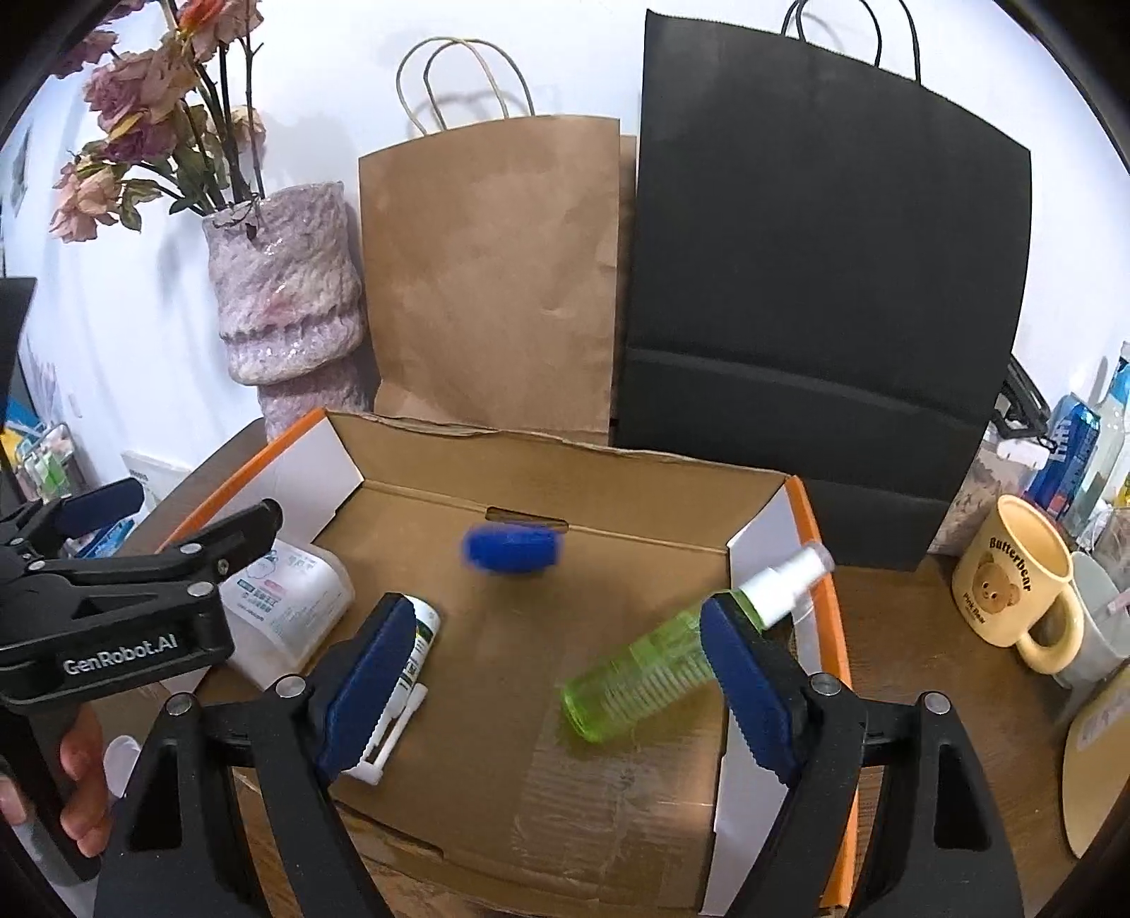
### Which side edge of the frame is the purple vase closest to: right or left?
Left

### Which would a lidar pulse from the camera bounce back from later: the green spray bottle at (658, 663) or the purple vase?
The purple vase

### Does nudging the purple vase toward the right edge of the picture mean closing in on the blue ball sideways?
Yes

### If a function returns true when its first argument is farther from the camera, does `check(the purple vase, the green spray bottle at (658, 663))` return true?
Yes

